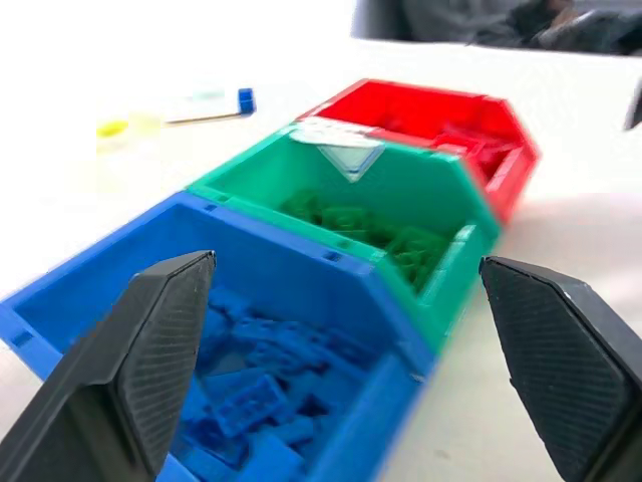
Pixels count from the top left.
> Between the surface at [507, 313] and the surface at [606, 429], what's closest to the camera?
surface at [606, 429]
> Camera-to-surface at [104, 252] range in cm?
21.9
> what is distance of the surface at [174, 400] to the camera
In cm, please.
7.3
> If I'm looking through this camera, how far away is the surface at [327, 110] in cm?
35.0
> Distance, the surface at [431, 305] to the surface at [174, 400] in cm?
15.5
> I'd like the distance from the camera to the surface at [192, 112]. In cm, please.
58.8
